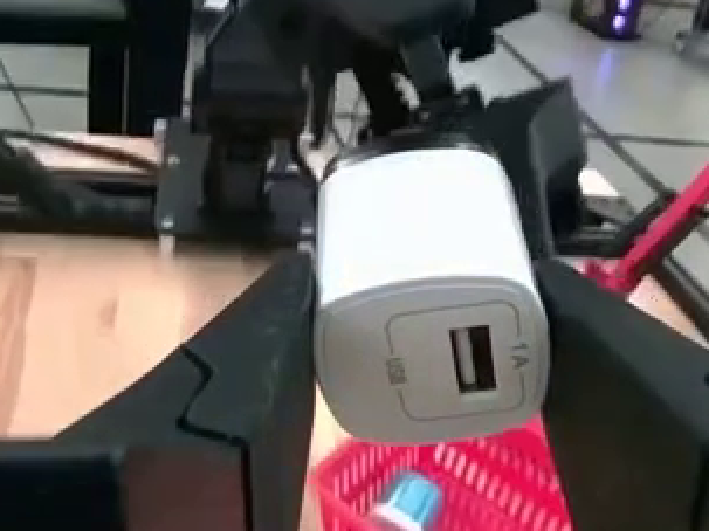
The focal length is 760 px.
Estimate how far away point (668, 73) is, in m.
4.424
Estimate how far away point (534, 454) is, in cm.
40.2
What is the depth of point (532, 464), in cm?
40.3
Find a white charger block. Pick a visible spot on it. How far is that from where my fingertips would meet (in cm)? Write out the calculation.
Where the fingertips would meet: pixel (427, 290), depth: about 10.9 cm
White charger block: pixel (422, 286), depth: about 8.6 cm
Forward = object depth - fingertip depth = 8.6 - 10.9 = -2.3 cm
Right of the fingertips: about -0.3 cm
Down from the fingertips: about -0.4 cm
Straight-line distance = sqrt(forward^2 + right^2 + down^2) = sqrt((-2.3)^2 + (-0.3)^2 + (-0.4)^2) = 2.4 cm
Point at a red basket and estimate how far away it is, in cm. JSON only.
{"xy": [422, 497], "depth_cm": 37.7}
